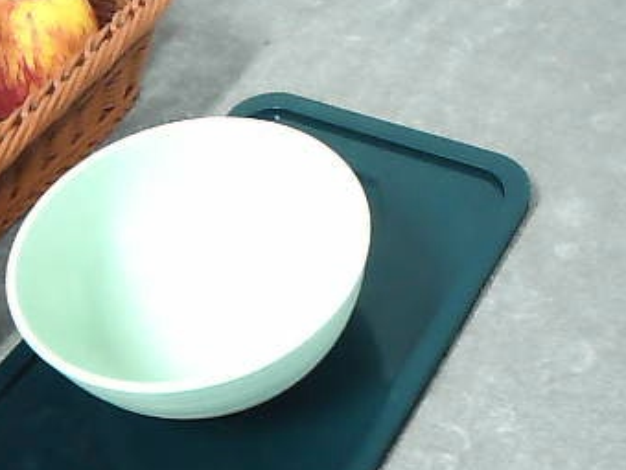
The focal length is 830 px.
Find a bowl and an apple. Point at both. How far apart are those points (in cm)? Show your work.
Bowl: pixel (186, 271), depth ≈ 35.8 cm
Apple: pixel (23, 17), depth ≈ 38.0 cm
Offset across the image ≈ 14.1 cm
Depth offset = 38.0 - 35.8 = 2.2 cm
Total distance = sqrt(offset across the image^2 + depth offset^2) = sqrt(14.1^2 + 2.2^2) = 14.3 cm
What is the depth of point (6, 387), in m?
0.348
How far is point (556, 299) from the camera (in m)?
0.351
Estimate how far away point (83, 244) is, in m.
0.334
